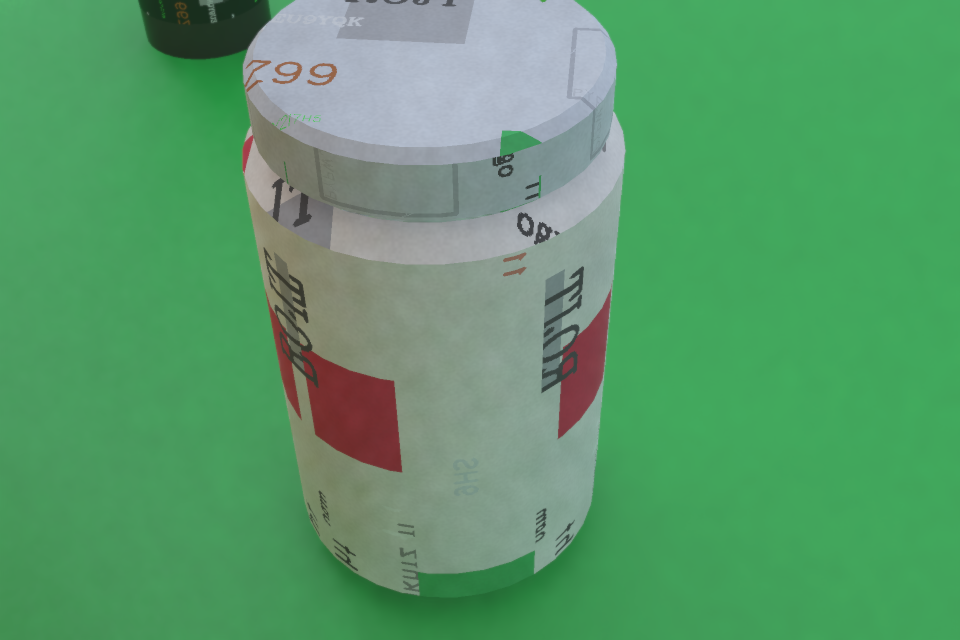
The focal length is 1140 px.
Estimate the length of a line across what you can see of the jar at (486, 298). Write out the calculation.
Actual size ≈ 6.7 cm
Edges: (267, 298), (611, 298)
Size in pixels = 611 - 267 = 344 px
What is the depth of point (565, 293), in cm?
20.6
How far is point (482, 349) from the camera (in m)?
0.204
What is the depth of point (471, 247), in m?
0.189
